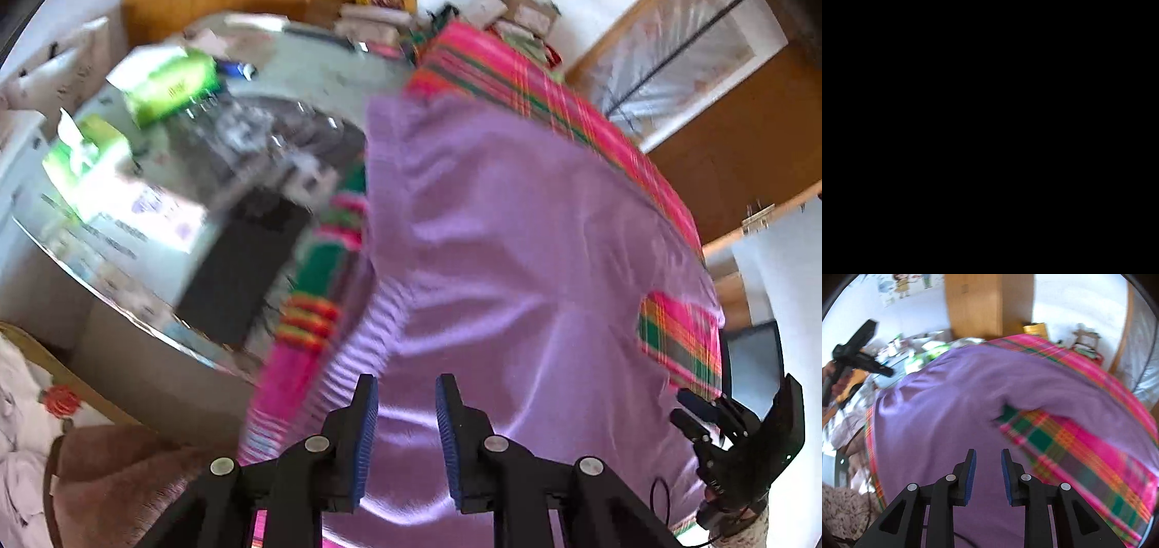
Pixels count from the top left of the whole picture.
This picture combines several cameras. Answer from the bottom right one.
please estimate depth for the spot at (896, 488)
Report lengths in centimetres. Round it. The depth is 14 cm.
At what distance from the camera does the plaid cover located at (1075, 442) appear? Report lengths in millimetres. About 180 mm.
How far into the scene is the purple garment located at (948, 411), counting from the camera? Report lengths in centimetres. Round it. Approximately 22 cm.
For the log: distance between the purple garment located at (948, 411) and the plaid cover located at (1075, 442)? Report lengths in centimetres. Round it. About 22 cm, straight-line.
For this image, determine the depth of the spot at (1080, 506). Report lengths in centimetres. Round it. Approximately 5 cm.
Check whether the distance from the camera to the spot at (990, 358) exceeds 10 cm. yes
